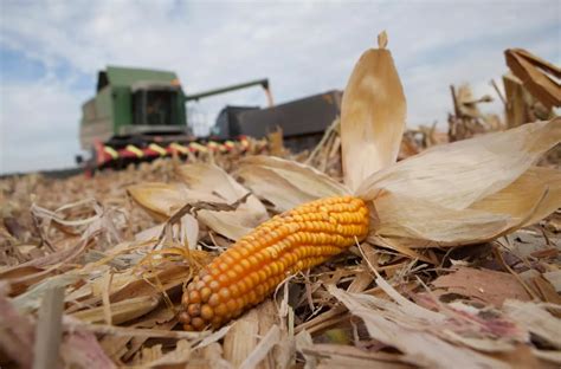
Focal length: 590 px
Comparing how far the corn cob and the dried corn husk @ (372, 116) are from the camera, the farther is the dried corn husk.
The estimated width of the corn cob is 4.4 cm.
